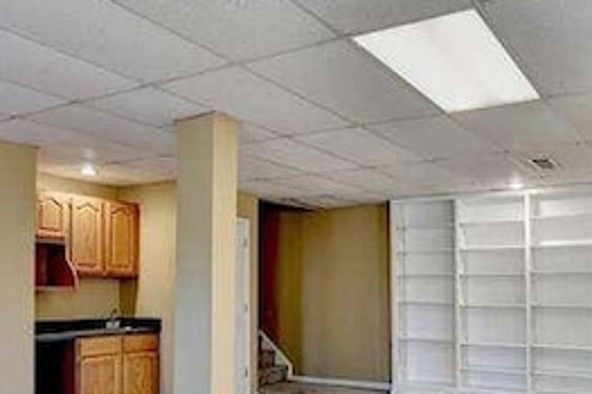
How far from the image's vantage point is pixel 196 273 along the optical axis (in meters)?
4.02

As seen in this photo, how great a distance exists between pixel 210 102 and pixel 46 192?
2.85m

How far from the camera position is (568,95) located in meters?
3.50

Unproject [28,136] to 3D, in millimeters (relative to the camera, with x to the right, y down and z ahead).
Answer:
(-1932, -400, 4996)

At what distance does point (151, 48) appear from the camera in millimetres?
3173

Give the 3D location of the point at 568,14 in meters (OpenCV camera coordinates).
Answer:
(1.18, -0.77, 2.55)

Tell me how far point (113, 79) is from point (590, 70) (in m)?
2.59

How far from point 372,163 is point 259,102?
1864 mm

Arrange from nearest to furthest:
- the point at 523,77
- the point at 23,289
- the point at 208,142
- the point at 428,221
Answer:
the point at 523,77 → the point at 208,142 → the point at 23,289 → the point at 428,221

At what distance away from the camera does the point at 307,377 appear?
840 cm

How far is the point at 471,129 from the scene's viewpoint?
4307 millimetres

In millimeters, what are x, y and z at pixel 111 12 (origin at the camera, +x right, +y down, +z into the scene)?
(-740, -749, 2848)

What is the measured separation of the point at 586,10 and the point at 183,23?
1.74m

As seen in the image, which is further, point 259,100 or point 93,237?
point 93,237

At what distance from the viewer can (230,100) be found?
3874mm

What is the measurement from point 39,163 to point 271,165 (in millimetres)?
2047

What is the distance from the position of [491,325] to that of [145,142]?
4395 mm

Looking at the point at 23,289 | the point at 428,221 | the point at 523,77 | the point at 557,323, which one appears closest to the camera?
the point at 523,77

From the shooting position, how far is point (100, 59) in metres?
3.36

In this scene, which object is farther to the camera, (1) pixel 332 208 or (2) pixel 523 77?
(1) pixel 332 208

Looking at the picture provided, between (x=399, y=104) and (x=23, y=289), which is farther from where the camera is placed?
(x=23, y=289)

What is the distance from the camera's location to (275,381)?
325 inches

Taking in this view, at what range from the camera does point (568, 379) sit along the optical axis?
615cm
